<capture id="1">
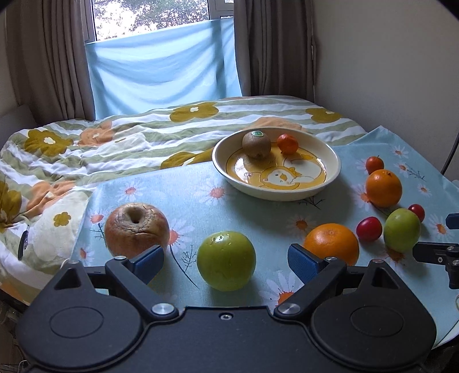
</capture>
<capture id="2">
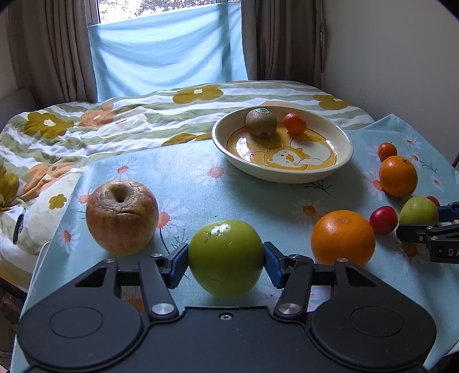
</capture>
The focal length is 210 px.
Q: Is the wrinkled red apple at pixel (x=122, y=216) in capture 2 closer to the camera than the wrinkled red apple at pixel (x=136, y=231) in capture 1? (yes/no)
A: Yes.
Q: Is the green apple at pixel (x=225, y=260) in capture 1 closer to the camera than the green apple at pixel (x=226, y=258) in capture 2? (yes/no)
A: No.
